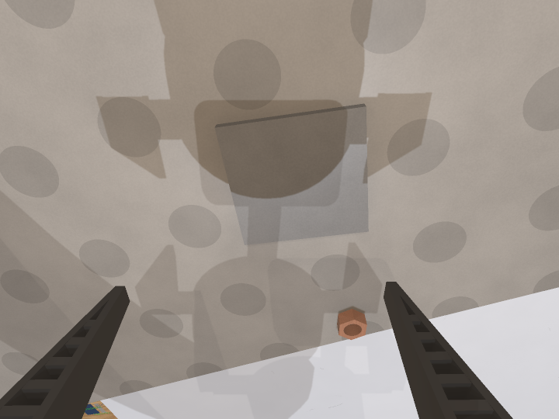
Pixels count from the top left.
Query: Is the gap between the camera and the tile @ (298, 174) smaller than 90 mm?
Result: No.
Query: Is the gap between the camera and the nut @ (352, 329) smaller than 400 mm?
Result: Yes.
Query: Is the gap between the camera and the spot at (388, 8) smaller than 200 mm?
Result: Yes.
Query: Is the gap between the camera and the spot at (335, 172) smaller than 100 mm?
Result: No.
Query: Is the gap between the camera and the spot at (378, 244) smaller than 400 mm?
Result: Yes.
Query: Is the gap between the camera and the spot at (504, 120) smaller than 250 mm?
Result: Yes.
